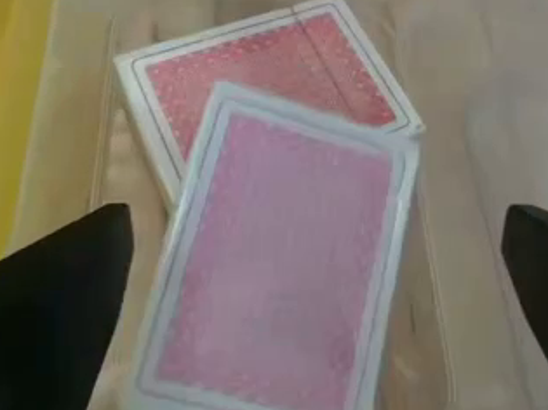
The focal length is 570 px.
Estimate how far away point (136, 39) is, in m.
0.225
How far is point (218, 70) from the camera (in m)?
0.196
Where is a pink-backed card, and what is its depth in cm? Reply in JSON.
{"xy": [263, 327], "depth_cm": 15.0}
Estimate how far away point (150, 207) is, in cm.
19.2
